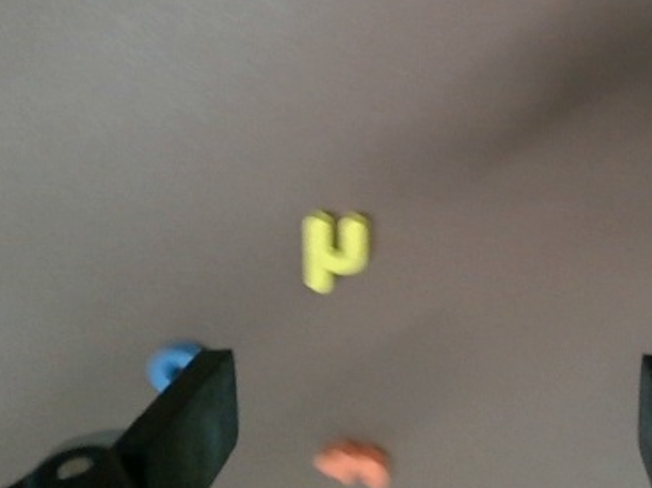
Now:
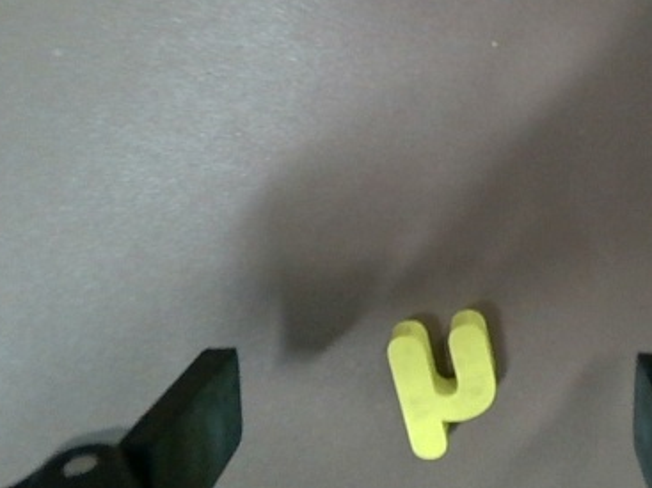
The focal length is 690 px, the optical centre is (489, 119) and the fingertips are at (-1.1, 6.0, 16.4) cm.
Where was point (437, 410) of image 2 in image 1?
[326, 264]
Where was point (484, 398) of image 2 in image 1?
[358, 266]
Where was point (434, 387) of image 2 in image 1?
[327, 250]
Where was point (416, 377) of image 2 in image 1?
[317, 242]
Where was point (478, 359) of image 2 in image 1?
[359, 244]
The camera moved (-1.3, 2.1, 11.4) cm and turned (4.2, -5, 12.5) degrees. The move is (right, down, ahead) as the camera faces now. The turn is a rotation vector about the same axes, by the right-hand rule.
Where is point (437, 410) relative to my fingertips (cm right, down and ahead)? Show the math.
In image 1: (326, 264)
Lens distortion: small
With the camera's turn undone = (326, 264) rotated by (-4.2, 5, -12.5) degrees = (426, 341)
Shift in y = 341 − 410 = -69 px
Pixels from centre = 341 − 119 = 222 px
Depth = (focal length × move down − pixels from centre × move ahead) ÷ shift = (690 × 2.1 − 222 × 11.4) ÷ (-69) = (1449 − 2530.8) ÷ (-69) = -1081.8 ÷ (-69) = 15.7 cm
Right of the camera = (x − centre x) × depth ÷ focal length = (437 − 489) × 15.7 ÷ 690 = -1.2 cm
Down from the camera = (y − centre y) × depth ÷ focal length = (410 − 119) × 15.7 ÷ 690 = 6.6 cm
Offset = (right, down, depth) − fingertips = (-1.2, 6.6, 15.7) − (-1.1, 6.0, 16.4) = (-0.1, 0.6, -0.7) cm
Between the fingers? yes
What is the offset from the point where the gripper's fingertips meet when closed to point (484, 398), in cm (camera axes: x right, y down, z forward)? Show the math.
In image 1: (358, 266)
Lens distortion: small
With the camera's turn undone = (358, 266) rotated by (-4.2, 5, -12.5) degrees = (458, 336)
Shift in y = 336 − 398 = -62 px
Pixels from centre = 336 − 119 = 217 px
Depth = (focal length × move down − pixels from centre × move ahead) ÷ shift = (690 × 2.1 − 217 × 11.4) ÷ (-62) = (1449 − 2473.8) ÷ (-62) = -1024.8 ÷ (-62) = 16.5 cm
Right of the camera = (x − centre x) × depth ÷ focal length = (484 − 489) × 16.5 ÷ 690 = -0.1 cm
Down from the camera = (y − centre y) × depth ÷ focal length = (398 − 119) × 16.5 ÷ 690 = 6.7 cm
Offset = (right, down, depth) − fingertips = (-0.1, 6.7, 16.5) − (-1.1, 6.0, 16.4) = (1.0, 0.7, 0.1) cm
Between the fingers? yes
